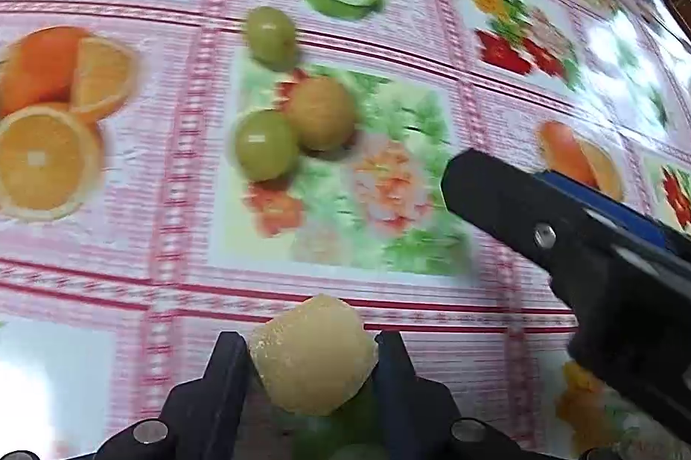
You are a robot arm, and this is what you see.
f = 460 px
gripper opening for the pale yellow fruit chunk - 31 millimeters
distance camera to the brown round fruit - 151 millimeters
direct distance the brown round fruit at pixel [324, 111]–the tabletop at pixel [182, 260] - 67 millimeters
